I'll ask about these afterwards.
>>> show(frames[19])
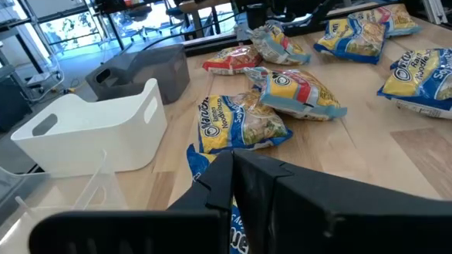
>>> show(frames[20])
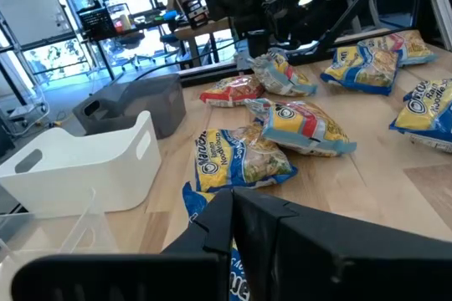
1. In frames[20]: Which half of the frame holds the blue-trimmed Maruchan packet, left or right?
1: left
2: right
2
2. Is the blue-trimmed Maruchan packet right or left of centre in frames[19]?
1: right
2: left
1
